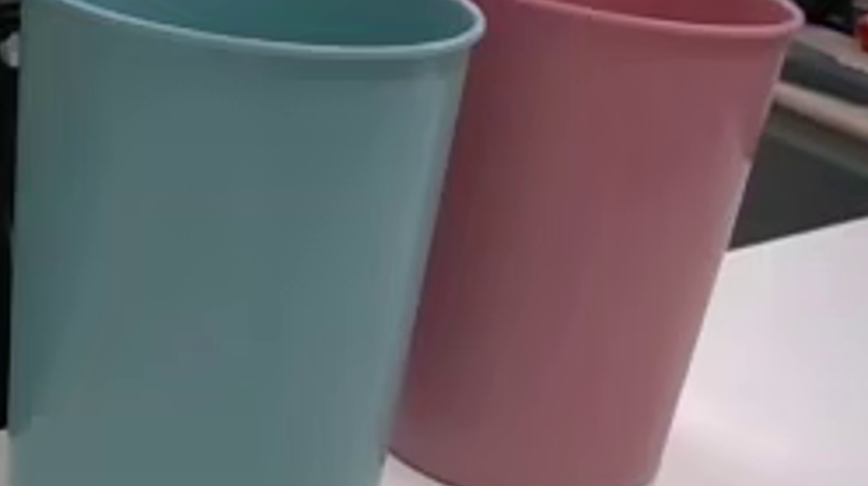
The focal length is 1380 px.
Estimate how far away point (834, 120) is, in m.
1.736
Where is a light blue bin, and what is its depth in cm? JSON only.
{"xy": [222, 215], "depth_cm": 43.2}
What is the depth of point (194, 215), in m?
0.432
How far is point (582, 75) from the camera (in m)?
0.527
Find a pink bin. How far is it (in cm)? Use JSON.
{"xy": [600, 152], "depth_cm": 54.0}
